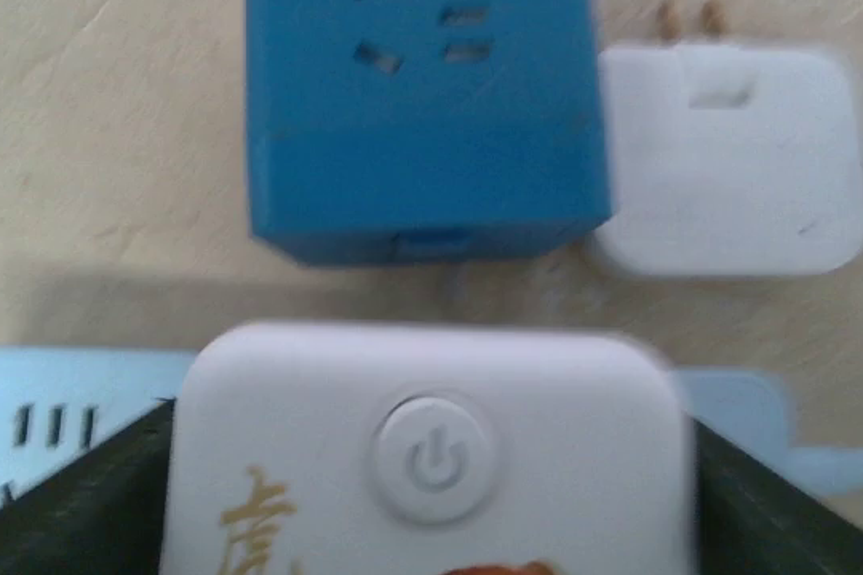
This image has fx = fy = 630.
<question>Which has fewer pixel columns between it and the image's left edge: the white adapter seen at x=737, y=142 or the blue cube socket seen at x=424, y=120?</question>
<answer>The blue cube socket</answer>
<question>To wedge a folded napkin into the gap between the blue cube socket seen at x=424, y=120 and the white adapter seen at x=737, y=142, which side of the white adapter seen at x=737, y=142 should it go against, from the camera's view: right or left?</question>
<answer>Left</answer>
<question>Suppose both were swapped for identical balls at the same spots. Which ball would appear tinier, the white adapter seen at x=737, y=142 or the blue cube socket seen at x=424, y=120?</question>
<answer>The white adapter</answer>
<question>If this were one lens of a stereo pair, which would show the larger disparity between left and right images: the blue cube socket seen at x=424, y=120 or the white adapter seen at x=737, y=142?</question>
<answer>The blue cube socket</answer>
